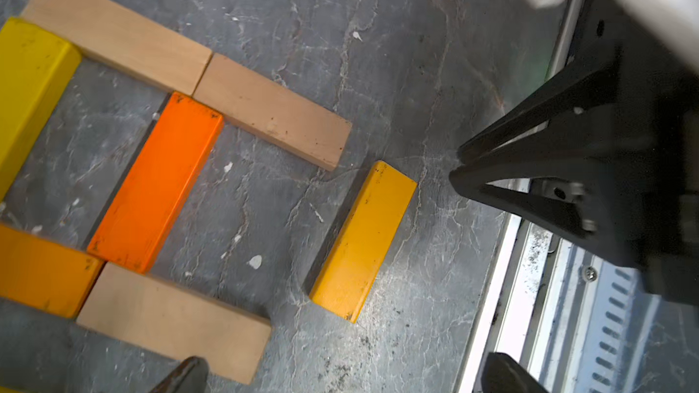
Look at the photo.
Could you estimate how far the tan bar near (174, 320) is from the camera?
0.167 m
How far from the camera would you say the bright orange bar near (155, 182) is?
0.173 m
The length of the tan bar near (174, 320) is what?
0.089 m
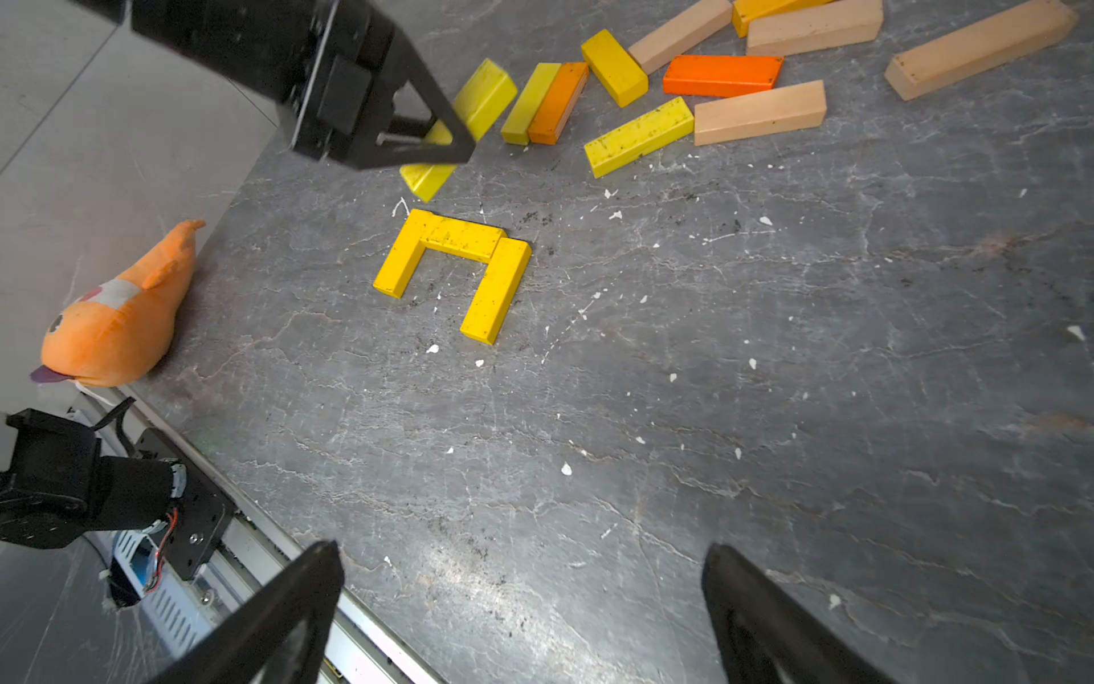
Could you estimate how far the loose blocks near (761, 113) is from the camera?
0.301 m
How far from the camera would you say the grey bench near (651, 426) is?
0.264 m
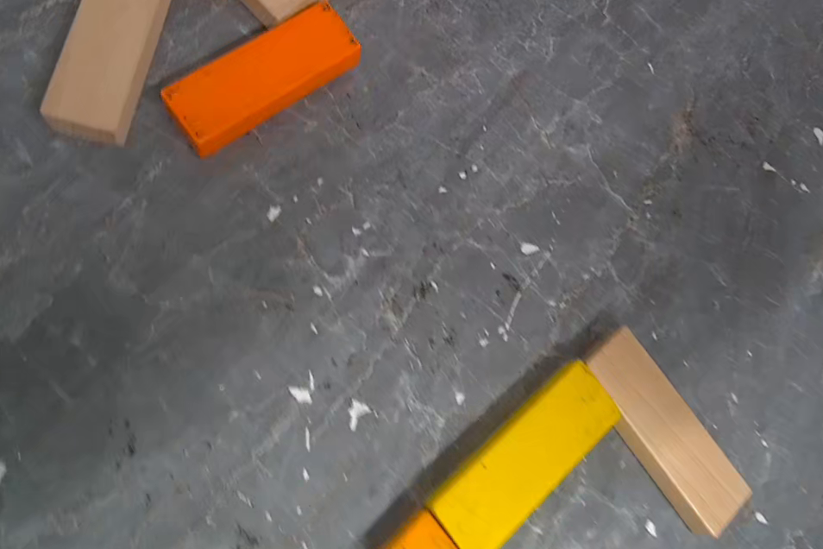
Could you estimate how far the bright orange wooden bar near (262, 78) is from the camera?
0.260 m
